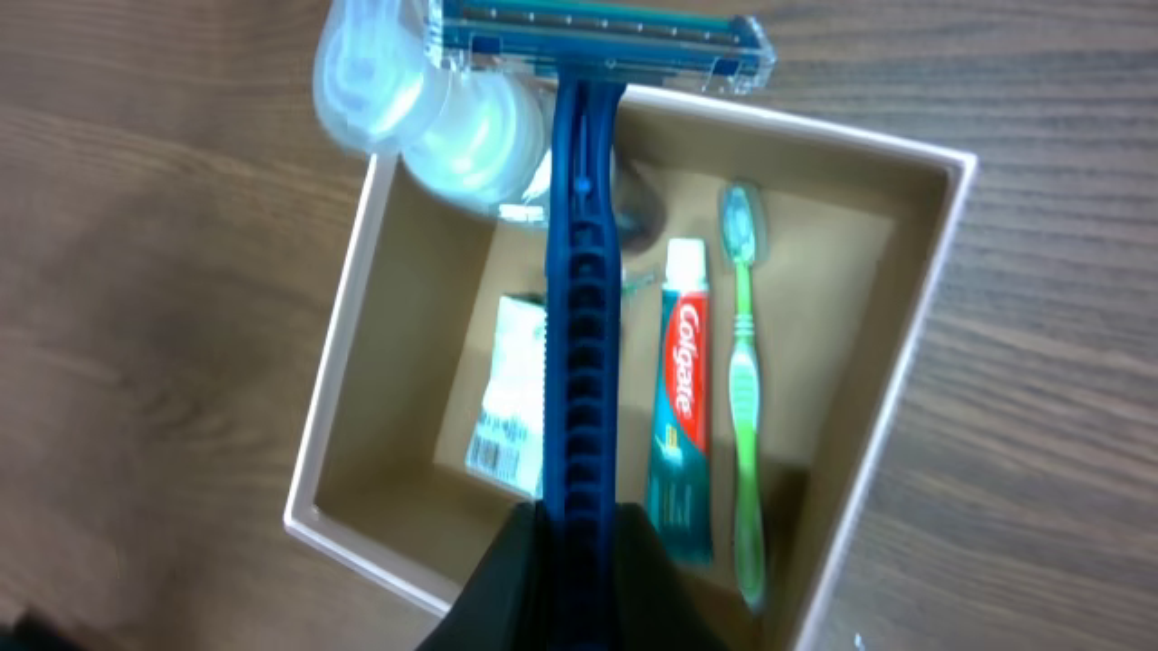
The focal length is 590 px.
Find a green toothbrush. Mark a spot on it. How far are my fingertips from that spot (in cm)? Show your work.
Where the fingertips would meet: at (572, 538), depth ≈ 9.5 cm
Green toothbrush: at (742, 210), depth ≈ 25.4 cm
Ahead = object depth − fingertip depth = 25.4 − 9.5 = 15.9 cm
Right of the fingertips ≈ 7.3 cm
Down from the fingertips ≈ -8.4 cm
Total distance = √(ahead² + right² + down²) = √(15.9² + 7.3² + (-8.4)²) = 19.4 cm
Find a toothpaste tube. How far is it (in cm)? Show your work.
Position in the image: (677, 467)
Edges: (675, 239), (679, 559)
Size in the image = √((679 − 675)² + (559 − 239)²) = 320 px
Real size ≈ 14.6 cm
Distance = focal length × real size / size in the image = 590 × 14.6 / 320 = 26.9 cm
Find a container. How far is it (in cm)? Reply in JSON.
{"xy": [388, 507], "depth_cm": 26.0}
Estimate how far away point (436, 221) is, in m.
0.255
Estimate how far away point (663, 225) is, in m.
0.279
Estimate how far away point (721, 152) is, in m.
0.221
